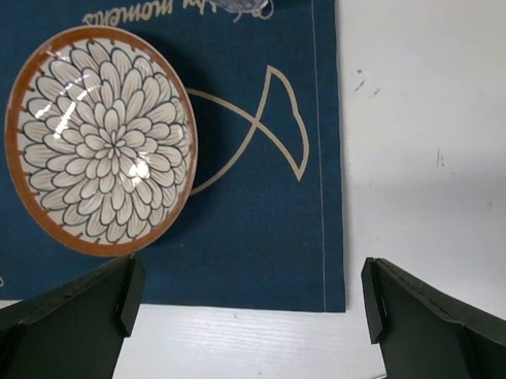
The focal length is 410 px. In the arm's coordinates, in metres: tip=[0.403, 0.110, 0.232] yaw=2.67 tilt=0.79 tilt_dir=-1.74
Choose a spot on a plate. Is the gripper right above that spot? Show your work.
Plate: at (101, 140)
Going straight down, the gripper lands at: (332, 208)
Gap right in the picture: about -0.224 m
Gap up in the picture: about 0.061 m
Picture right, in the arm's axes = (cos(yaw), sin(yaw)) = (cos(2.67), sin(2.67)) = (-0.891, 0.454)
Picture up, in the arm's axes = (-sin(yaw), cos(yaw)) = (-0.454, -0.891)
Move = gap right * picture right + gap up * picture up = -0.224 * (-0.891, 0.454) + 0.061 * (-0.454, -0.891) = (0.172, -0.156) m
Target = tip + move = (0.403, 0.110) + (0.172, -0.156) = (0.575, -0.046) m
Length of the move = sqrt(0.172^2 + (-0.156)^2) = 0.232 m
Lined up (within 0.02 m)? 0.232 >= 0.02, so no
